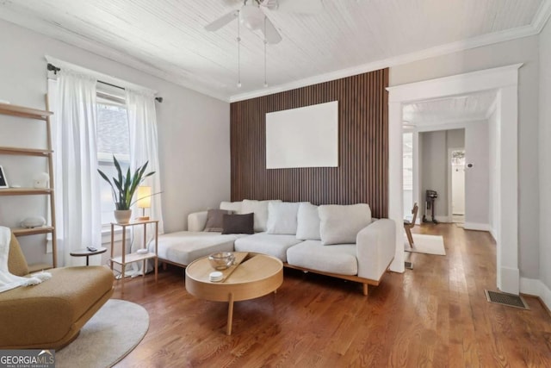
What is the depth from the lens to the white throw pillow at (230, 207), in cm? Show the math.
Opposite edges: (219, 206), (241, 207)
Physical size across the line of sight: about 36.9 cm
Apparent size = sqrt((241 - 219)^2 + (207 - 206)^2) = 22 px
Focal length: about 260 px
Depth = focal length * physical size / apparent size = 260 * 36.9 / 22 = 436.1 cm
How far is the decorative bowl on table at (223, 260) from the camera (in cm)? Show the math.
Opposite edges: (208, 259), (234, 259)
Physical size across the line of sight: about 23.7 cm
Apparent size = 234 - 208 = 26 px
Depth = focal length * physical size / apparent size = 260 * 23.7 / 26 = 237.0 cm
